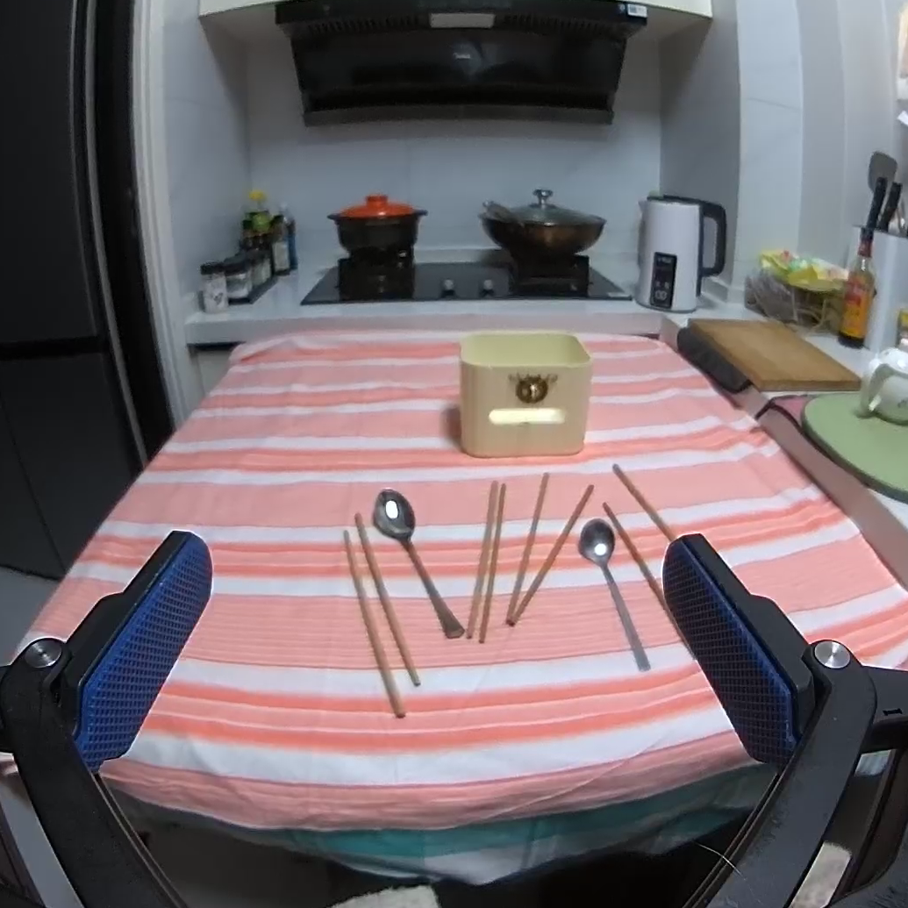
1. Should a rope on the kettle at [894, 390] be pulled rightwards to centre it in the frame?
no
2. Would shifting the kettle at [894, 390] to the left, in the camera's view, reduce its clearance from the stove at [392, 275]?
yes
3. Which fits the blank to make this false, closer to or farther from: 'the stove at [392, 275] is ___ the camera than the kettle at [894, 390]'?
closer to
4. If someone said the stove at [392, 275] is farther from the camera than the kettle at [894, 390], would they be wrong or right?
right
